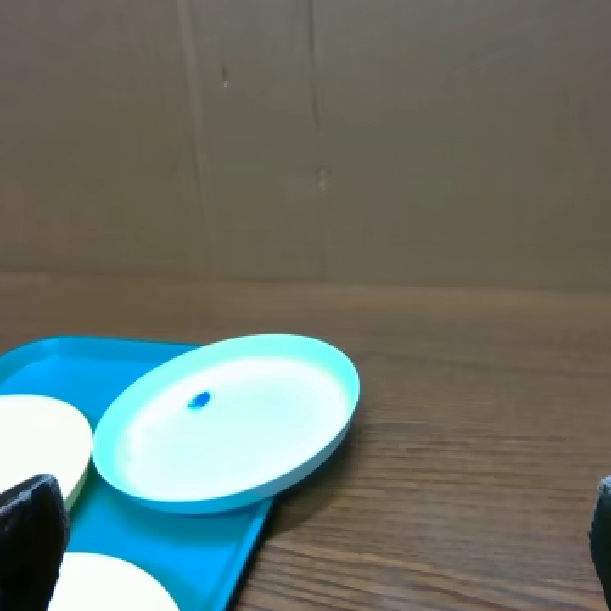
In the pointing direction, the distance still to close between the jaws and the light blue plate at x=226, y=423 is 259 mm.
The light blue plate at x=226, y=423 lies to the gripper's left.
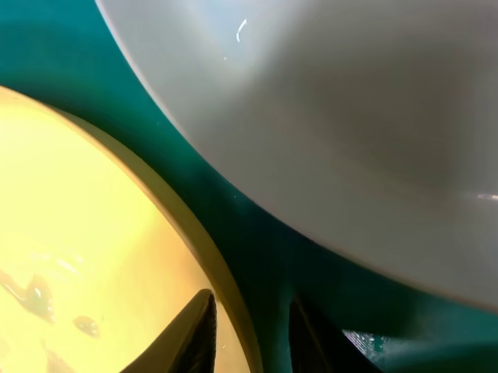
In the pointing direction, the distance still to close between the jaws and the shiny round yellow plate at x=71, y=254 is 22 mm.
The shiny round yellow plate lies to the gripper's left.
